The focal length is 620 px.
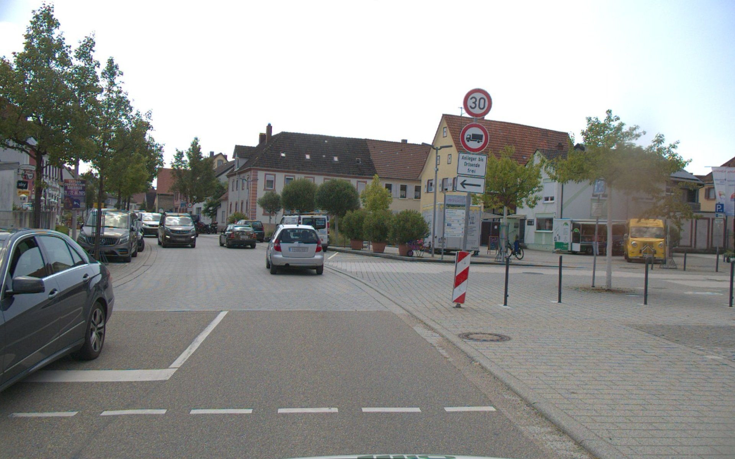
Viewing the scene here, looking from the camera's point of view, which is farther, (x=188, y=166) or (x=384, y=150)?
(x=384, y=150)

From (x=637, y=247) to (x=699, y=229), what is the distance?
77.3 ft

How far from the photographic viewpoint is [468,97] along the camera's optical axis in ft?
41.9

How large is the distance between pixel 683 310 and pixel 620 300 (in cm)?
173

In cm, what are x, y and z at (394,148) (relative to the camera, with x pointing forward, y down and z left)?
(7819, -935, -267)

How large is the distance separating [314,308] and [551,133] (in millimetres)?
63684

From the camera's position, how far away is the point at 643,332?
9545mm

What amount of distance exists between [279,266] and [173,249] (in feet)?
54.0

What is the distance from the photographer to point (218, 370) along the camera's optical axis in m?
6.60

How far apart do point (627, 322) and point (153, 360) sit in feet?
25.5

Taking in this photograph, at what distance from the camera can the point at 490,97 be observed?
12.7m

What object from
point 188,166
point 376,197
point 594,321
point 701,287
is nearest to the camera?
point 594,321

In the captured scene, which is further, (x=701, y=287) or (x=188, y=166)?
(x=188, y=166)

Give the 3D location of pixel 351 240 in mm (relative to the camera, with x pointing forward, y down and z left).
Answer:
(35063, 763, 1217)

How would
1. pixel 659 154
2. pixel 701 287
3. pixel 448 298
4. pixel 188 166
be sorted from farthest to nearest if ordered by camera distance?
pixel 188 166 → pixel 701 287 → pixel 659 154 → pixel 448 298

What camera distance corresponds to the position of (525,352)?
7741 millimetres

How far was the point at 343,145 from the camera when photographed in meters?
75.4

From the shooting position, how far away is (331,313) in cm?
1118

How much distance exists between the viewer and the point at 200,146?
70.2 metres

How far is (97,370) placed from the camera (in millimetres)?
6448

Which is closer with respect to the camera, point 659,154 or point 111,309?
point 111,309

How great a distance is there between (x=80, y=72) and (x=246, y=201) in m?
56.6

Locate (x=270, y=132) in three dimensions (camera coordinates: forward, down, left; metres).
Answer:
(75.89, -10.90, 12.67)
